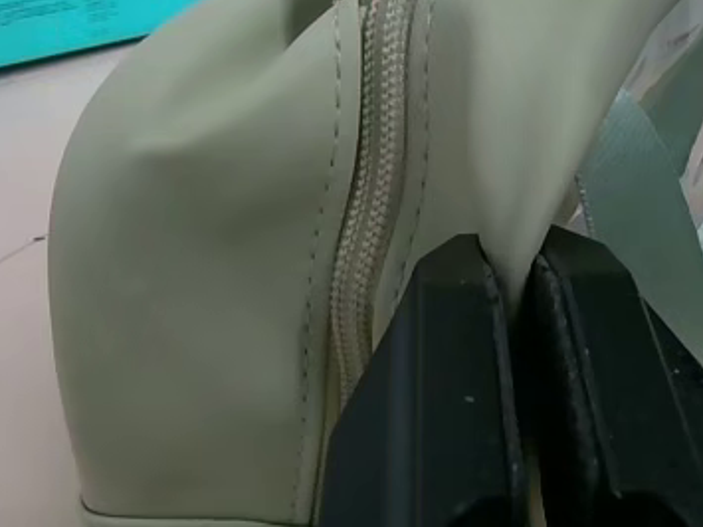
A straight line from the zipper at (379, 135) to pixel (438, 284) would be 3.4 cm long.
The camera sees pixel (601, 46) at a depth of 10.0 cm.
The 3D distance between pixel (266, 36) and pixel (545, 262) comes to 5.7 cm.
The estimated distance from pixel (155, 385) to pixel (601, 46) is 8.1 cm.
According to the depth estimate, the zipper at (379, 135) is 10.7 cm from the camera.
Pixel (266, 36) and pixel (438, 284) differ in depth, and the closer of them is pixel (438, 284).
